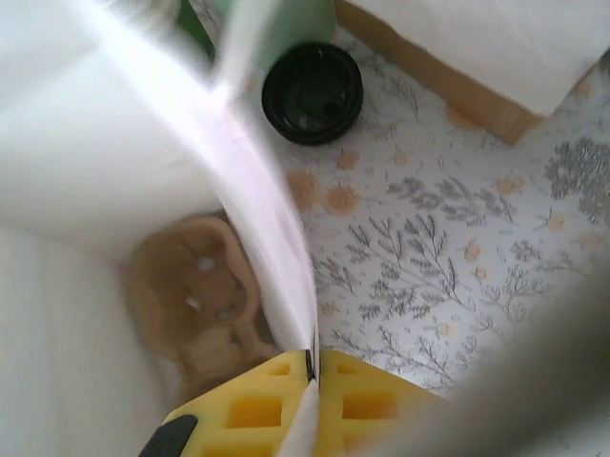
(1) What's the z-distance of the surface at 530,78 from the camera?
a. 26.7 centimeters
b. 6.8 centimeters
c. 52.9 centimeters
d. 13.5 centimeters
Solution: a. 26.7 centimeters
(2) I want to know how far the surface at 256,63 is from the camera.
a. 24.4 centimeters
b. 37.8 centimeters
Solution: b. 37.8 centimeters
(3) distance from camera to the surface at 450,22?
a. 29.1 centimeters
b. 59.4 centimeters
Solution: a. 29.1 centimeters
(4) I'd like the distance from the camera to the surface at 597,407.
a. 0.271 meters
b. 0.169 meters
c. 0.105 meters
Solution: a. 0.271 meters
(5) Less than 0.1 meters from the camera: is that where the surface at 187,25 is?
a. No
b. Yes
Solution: a. No
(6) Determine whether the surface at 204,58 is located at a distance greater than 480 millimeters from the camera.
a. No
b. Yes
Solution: a. No
